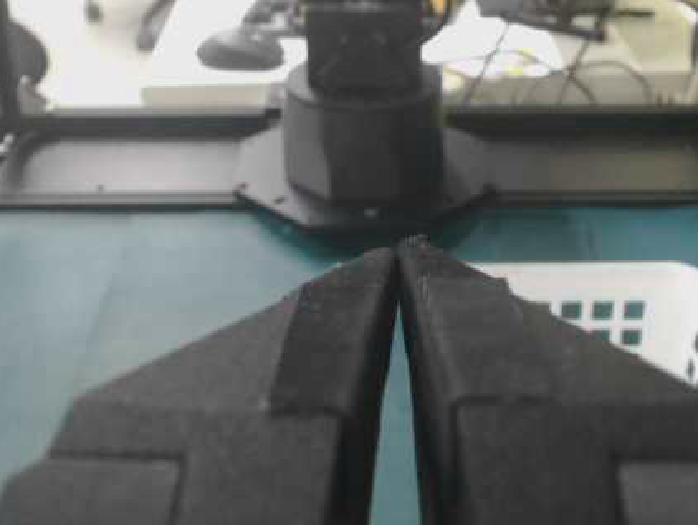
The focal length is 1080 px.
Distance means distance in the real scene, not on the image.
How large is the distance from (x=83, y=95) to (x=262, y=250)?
175.9 cm

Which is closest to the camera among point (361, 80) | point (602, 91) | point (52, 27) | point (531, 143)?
point (361, 80)

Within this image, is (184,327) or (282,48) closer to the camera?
(184,327)

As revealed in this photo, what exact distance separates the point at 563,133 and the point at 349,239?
10.58 inches

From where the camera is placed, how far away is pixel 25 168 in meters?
0.860

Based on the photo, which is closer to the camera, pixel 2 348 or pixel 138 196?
pixel 2 348

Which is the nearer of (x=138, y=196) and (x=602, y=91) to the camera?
(x=138, y=196)

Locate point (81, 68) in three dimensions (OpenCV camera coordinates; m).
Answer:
(-0.628, -0.455, 2.526)

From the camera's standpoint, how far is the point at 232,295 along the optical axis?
2.294ft

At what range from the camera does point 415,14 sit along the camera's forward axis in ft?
2.363

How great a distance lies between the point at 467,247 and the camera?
74.5cm

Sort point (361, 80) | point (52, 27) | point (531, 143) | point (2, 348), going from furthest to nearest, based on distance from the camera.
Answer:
point (52, 27), point (531, 143), point (361, 80), point (2, 348)

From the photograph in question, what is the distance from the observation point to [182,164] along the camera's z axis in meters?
0.866

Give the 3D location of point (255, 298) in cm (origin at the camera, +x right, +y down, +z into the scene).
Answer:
(-6.0, 2.3, 69.6)

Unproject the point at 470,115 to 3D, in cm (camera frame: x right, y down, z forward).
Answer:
(10.4, -12.6, 91.9)

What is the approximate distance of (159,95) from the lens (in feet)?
3.549

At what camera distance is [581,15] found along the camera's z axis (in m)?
1.271

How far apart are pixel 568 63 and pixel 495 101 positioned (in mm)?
112

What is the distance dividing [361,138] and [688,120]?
0.340 metres

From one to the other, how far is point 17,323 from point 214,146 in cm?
28.3

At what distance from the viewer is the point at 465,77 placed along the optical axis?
1105mm

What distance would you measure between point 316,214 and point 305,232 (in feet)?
0.057

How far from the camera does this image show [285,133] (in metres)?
0.790
